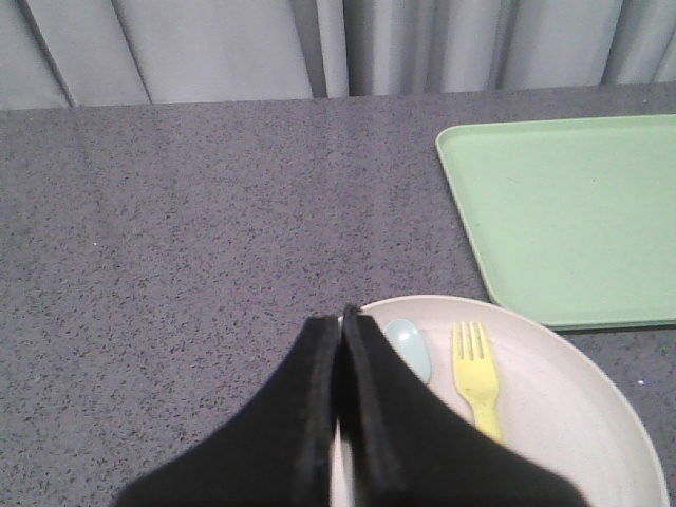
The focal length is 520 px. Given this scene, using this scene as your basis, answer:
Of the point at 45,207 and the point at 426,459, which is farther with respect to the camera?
the point at 45,207

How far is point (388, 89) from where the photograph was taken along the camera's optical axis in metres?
0.627

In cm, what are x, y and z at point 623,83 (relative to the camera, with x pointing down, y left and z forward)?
(-17.5, -34.2, 62.6)

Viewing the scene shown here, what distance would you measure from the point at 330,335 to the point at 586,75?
0.629 metres

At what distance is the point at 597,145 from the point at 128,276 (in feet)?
1.471

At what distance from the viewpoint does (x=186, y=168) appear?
517 millimetres

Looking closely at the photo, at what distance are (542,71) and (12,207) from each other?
0.588 meters

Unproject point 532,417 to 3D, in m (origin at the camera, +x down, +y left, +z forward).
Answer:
(0.110, -0.113, 0.305)

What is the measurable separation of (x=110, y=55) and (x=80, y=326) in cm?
34.4

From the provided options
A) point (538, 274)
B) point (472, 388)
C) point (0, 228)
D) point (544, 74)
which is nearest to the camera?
point (472, 388)

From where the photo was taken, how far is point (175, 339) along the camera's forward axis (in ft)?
1.162

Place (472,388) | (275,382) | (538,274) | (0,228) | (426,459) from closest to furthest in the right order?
(426,459) → (275,382) → (472,388) → (538,274) → (0,228)

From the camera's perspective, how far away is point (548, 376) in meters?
0.317

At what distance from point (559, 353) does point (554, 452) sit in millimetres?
57

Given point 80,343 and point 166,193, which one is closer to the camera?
point 80,343

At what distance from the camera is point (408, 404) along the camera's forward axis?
80mm

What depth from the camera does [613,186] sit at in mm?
459

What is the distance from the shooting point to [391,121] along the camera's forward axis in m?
0.576

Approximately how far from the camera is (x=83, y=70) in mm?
587

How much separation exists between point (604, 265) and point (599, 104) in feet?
0.916

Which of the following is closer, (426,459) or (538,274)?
(426,459)

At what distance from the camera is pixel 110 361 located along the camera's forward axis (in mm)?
342

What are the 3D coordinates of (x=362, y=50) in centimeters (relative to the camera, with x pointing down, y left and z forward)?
(-21.0, -2.8, 60.7)
